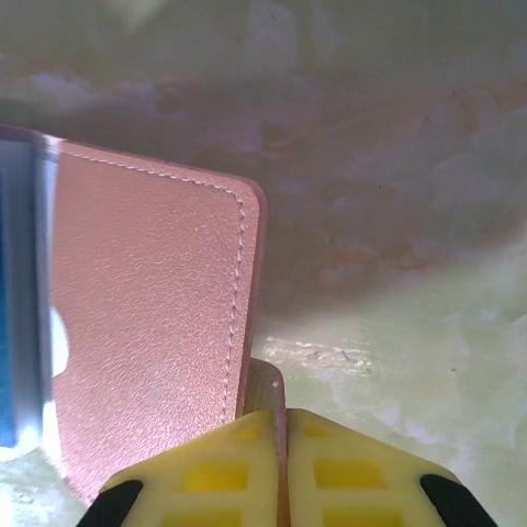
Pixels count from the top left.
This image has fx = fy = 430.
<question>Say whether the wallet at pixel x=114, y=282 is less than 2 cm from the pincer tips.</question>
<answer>no</answer>
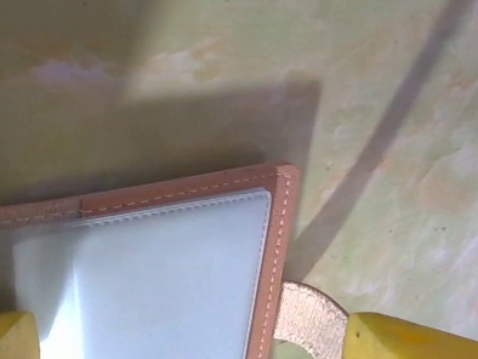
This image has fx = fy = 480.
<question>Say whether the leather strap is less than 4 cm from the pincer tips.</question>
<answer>no</answer>
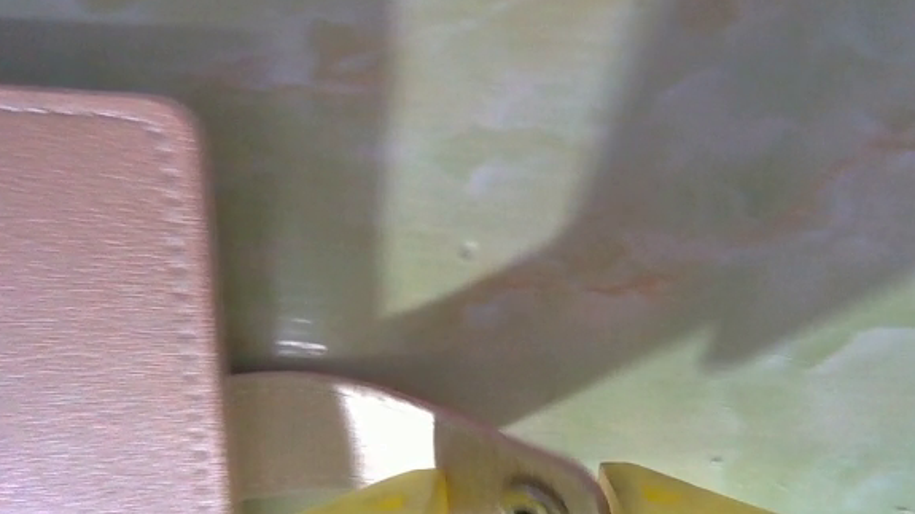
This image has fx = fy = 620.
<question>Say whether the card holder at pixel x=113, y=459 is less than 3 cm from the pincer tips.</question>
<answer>no</answer>
